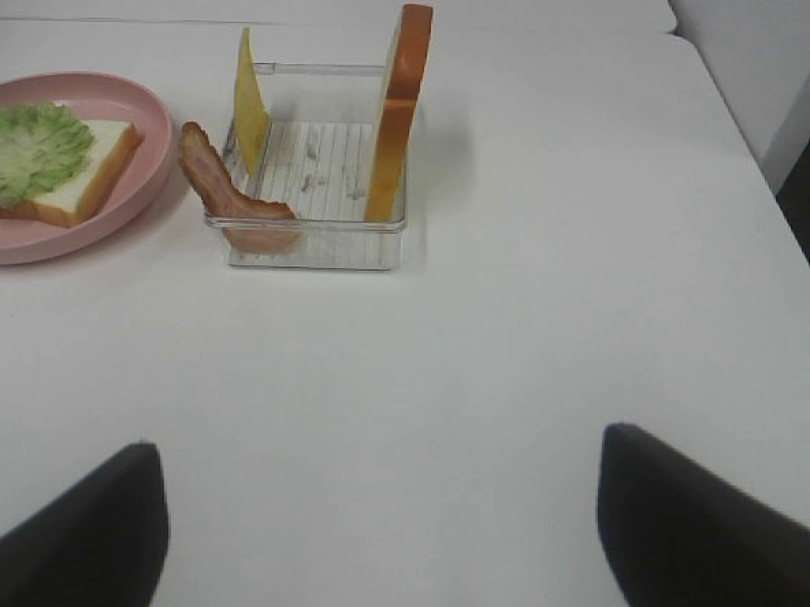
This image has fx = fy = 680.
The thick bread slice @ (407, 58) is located 356 mm from the end effector's fingertips.
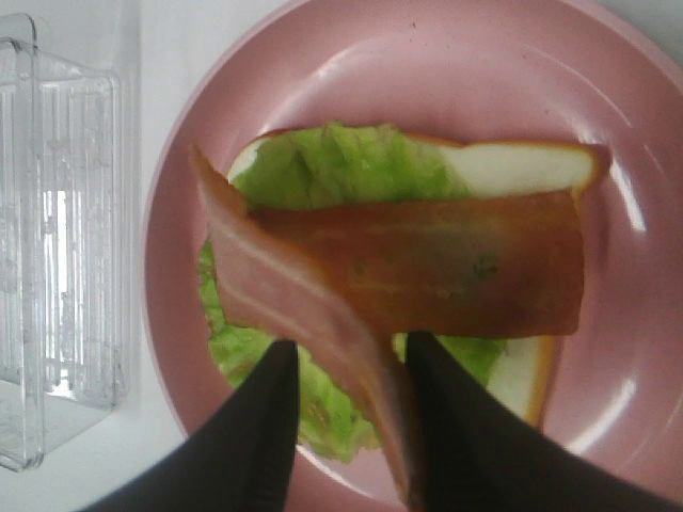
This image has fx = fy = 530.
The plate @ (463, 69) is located 113 mm from the end effector's fingertips.
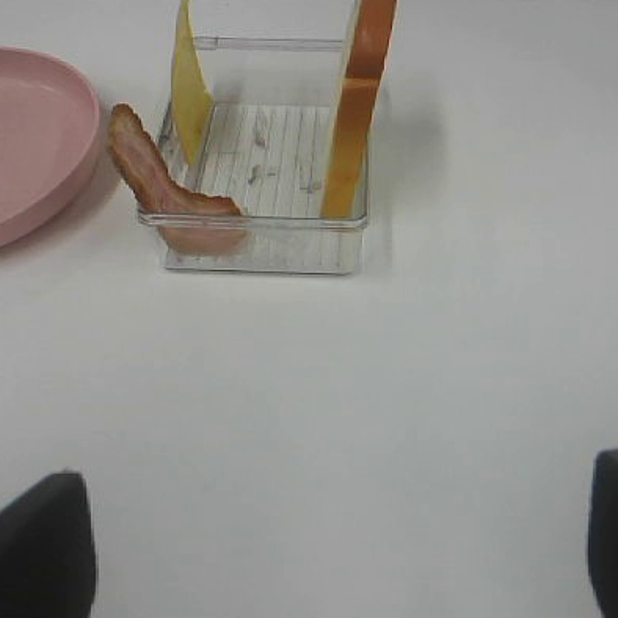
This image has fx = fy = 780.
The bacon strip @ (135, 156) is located 353 mm from the end effector's fingertips.
